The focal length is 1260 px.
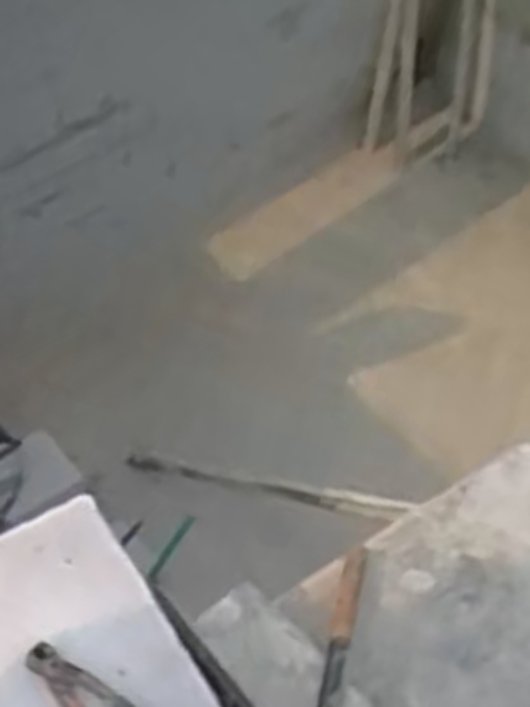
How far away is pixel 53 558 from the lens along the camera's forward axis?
116.9cm

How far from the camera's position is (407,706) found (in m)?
1.40

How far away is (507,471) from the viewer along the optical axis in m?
1.61

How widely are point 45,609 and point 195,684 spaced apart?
15.5 cm

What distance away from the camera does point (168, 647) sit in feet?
3.75

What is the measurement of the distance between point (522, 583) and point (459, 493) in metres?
0.13

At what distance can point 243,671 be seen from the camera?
1.36 m

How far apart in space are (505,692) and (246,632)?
307mm

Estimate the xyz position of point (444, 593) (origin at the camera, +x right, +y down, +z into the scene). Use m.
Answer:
(0.216, 0.287, 1.509)

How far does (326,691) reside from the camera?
1340mm

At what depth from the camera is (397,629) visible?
147.6 cm

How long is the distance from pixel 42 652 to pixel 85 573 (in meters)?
0.09

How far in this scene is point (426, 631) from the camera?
1474 millimetres

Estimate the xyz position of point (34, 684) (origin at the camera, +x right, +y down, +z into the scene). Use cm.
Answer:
(-20.9, 29.8, 111.0)

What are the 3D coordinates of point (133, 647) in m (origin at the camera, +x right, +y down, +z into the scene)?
(-0.119, 0.268, 1.130)

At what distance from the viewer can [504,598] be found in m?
1.51
